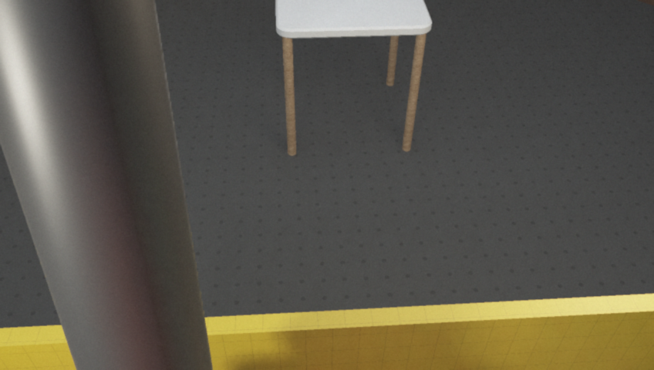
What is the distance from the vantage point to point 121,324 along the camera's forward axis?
30.4cm

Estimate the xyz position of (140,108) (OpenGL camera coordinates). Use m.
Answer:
(-0.081, 0.033, -0.259)

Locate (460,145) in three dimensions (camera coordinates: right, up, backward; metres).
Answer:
(0.449, 0.133, -2.003)

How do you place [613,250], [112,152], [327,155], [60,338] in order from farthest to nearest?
[327,155], [613,250], [60,338], [112,152]

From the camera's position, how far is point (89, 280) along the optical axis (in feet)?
0.94

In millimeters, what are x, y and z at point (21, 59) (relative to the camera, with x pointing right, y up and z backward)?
(-117, 48, -229)

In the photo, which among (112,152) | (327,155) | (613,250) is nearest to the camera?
(112,152)

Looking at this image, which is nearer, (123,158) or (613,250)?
(123,158)

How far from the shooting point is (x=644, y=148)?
2.00 meters

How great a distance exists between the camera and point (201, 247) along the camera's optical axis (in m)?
1.67

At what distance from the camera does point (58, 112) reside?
24.0 centimetres

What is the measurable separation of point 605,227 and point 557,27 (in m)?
1.19

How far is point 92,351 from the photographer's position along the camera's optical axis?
0.32m

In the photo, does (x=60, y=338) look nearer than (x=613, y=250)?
Yes

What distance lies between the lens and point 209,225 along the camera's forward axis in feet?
5.68

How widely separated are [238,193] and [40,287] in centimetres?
60.0

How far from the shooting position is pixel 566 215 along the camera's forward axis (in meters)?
1.77

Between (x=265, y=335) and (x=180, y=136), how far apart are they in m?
1.55

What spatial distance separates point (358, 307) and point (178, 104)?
1066 mm

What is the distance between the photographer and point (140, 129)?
26.3 centimetres

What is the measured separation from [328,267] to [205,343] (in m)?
1.27

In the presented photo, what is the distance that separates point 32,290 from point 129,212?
147.6cm

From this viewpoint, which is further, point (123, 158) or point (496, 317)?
point (496, 317)
